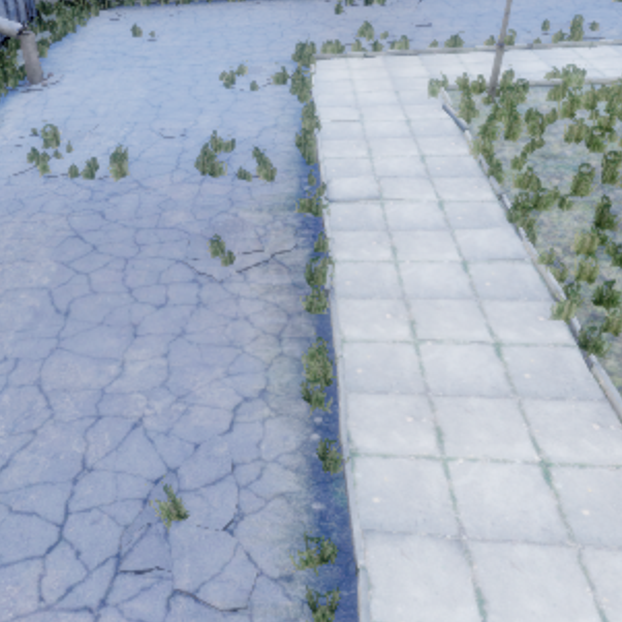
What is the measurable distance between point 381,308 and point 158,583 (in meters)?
5.15

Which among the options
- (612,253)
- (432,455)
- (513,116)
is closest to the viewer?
(432,455)

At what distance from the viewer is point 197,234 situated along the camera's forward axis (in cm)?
1138

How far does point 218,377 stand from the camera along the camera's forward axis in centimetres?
858

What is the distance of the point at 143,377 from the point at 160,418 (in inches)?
31.9

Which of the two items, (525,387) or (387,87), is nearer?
(525,387)

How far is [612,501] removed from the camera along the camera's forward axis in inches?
294

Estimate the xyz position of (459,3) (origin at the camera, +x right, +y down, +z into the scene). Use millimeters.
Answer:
(4992, -10891, 24729)

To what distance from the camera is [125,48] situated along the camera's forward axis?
69.7ft

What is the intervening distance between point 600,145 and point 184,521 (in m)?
11.4

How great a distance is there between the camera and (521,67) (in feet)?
61.5

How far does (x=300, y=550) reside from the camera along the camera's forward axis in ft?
21.9

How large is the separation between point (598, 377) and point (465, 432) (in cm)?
192

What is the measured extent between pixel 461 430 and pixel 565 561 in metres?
1.70

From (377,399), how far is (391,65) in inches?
527

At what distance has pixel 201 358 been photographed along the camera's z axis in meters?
8.86

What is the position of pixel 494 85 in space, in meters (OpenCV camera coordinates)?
(4.05, -5.22, 16.40)

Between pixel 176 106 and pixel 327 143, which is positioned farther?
pixel 176 106

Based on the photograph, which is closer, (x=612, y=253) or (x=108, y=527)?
(x=108, y=527)

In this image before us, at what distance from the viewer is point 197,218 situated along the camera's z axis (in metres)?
12.0

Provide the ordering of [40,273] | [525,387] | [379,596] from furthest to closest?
[40,273] > [525,387] > [379,596]

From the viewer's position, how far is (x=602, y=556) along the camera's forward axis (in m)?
6.93

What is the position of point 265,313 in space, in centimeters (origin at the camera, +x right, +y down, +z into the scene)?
(-72, 3, 973)
